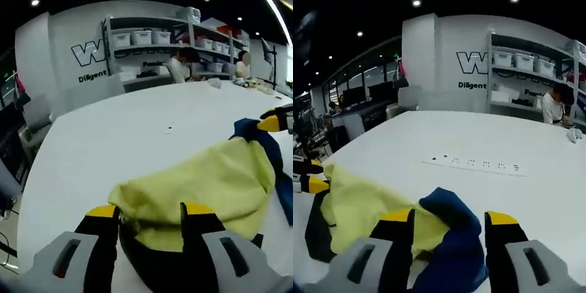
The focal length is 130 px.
Which object lies further away from the lens, the surface at (98, 45) or the smooth white table at (117, 140)?
Answer:
the surface at (98, 45)
How far away from the viewer does the surface at (225, 218) sit? A rough figure will do.
Answer:
about 12 cm
What's the length of the vector from the surface at (237, 175) to the smooth white table at (117, 140)? A rough figure will do.
Answer:
about 30 cm
Say which is more distant from the camera: the surface at (67, 83) or the surface at (237, 175).
Answer:
the surface at (67, 83)
Could you estimate how far the surface at (249, 121) is from the camera? A rough figure will do.
Answer:
about 20 cm
So how far away from us is the surface at (90, 91) in this picture? A rough figure will do.
Answer:
about 81 cm
Find the real distance, not the image one, between the surface at (249, 121) and the surface at (222, 61). A rough figure will do.
Answer:
about 394 cm
